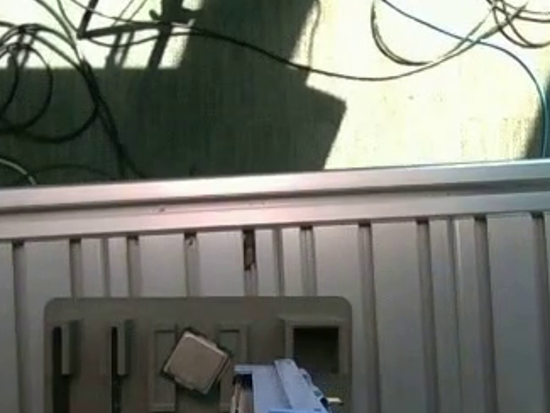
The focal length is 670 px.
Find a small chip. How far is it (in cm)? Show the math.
Position in the image: (197, 363)
Opposite edges: (172, 349), (219, 377)
Size in pixels = sqrt((219 - 172)^2 + (377 - 349)^2) = 55 px
Actual size ≈ 3.5 cm
Distance from the camera = focal length * actual size / size in pixels = 670 * 3.5 / 55 = 42.6 cm
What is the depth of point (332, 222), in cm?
46.3
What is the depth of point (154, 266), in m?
0.46
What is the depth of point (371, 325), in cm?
45.9
